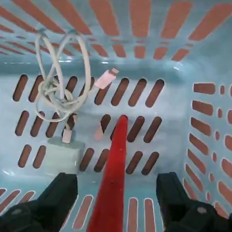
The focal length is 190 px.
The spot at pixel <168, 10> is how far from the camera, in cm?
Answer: about 9.8 cm
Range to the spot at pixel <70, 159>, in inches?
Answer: about 9.4 in
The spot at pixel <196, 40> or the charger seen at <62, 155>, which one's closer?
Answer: the spot at pixel <196, 40>
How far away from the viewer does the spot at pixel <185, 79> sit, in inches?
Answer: about 8.7 in
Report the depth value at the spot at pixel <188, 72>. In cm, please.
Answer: about 21.2 cm
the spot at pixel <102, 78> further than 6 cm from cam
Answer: yep
